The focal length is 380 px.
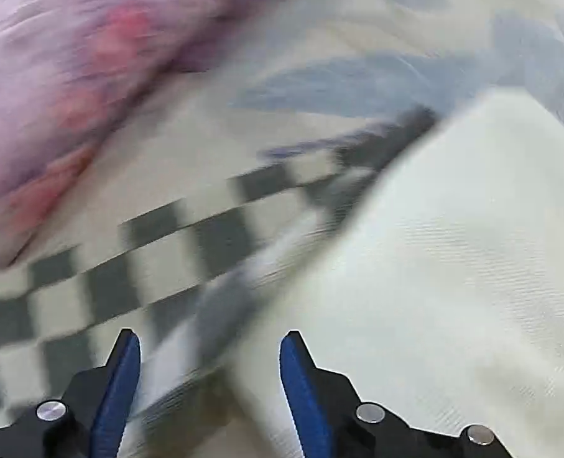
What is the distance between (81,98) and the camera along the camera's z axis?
325 millimetres

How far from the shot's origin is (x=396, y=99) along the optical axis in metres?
0.35

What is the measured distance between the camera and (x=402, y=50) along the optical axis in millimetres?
390

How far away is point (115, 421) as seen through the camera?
0.248 ft

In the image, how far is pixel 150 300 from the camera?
274 mm

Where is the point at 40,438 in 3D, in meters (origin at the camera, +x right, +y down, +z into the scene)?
(-0.044, 0.040, 0.054)

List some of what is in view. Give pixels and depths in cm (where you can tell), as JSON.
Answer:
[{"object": "cream cloth", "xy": [485, 274], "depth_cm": 19.5}, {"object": "checkered sweater", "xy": [81, 288], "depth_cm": 28.8}, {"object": "blue-leaf sheet", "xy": [517, 45]}]

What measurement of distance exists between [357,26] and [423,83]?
122 mm

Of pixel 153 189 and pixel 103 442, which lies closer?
pixel 103 442

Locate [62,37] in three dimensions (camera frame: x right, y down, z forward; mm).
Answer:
(-206, -196, 298)

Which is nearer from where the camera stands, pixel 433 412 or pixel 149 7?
pixel 433 412

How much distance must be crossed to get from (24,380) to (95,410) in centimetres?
26.9

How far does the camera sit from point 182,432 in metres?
0.23

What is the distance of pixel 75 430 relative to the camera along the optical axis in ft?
0.20

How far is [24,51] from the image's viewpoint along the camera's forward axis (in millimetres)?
288

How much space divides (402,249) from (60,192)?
1.084 ft

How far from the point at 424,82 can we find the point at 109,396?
39.5 centimetres

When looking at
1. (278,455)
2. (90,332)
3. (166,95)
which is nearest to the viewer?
(278,455)
